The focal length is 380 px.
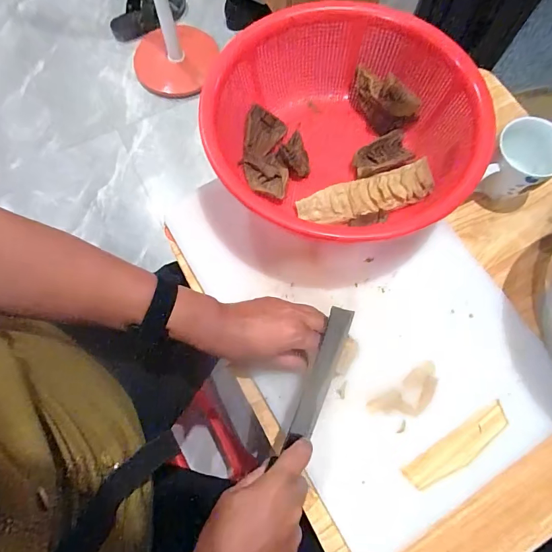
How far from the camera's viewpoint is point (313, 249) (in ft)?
1.684

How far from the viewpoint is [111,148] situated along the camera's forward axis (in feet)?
3.952

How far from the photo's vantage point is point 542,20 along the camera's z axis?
3.813 ft

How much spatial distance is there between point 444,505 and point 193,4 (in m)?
1.807

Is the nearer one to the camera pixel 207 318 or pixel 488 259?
pixel 207 318

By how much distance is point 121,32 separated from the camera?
1.358m

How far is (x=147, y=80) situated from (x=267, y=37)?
108.7 cm

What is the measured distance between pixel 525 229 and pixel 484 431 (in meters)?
0.276

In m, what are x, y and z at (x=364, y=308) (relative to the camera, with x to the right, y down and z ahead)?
(0.110, 0.041, 0.477)

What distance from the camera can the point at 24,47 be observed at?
130.7 centimetres

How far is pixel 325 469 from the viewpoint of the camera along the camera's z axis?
423 mm

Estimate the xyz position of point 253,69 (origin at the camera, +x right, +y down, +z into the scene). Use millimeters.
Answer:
(-29, -267, 493)

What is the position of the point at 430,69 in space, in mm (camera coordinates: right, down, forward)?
(196, -263, 484)

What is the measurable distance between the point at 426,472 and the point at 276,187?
384 millimetres

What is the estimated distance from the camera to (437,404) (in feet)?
1.455

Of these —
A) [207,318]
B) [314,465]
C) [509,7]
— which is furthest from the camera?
[509,7]

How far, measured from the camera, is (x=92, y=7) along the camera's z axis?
4.649ft

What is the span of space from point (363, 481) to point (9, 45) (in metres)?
1.689

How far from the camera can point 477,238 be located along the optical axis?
519 mm

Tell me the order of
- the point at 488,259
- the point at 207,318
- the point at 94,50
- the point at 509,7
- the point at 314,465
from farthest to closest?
the point at 94,50
the point at 509,7
the point at 488,259
the point at 314,465
the point at 207,318

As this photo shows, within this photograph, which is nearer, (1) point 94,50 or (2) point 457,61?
(2) point 457,61

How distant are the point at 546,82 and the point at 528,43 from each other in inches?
6.68

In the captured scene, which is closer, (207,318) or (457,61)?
(207,318)
